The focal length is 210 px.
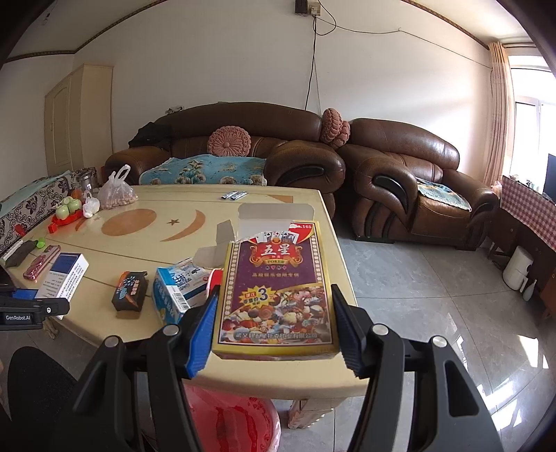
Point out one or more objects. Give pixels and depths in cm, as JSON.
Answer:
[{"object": "purple poker card box", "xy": [276, 285], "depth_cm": 10.7}, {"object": "small black box", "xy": [129, 296], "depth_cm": 28.2}]

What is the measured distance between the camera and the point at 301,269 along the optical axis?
0.115m

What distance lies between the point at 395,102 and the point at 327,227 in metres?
1.969

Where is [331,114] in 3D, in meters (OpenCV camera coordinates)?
(0.486, -1.040, 1.586)

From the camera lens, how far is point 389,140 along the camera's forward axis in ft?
5.158

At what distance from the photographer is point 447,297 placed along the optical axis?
0.914m

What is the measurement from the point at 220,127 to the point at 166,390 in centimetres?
194.0

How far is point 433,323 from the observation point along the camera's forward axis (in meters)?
0.771

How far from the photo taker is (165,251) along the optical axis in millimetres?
449

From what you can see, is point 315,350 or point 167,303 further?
point 167,303

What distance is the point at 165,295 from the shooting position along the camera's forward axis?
26.5 centimetres

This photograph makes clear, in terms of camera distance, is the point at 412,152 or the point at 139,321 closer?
the point at 139,321

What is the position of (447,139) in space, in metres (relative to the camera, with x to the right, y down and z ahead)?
(1.935, -1.073, 1.634)

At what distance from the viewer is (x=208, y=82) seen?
168.0 cm

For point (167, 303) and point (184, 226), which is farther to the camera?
point (184, 226)

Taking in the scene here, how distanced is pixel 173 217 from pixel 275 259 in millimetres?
575

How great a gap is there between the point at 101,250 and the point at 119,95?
8.850ft

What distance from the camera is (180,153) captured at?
1.700 meters
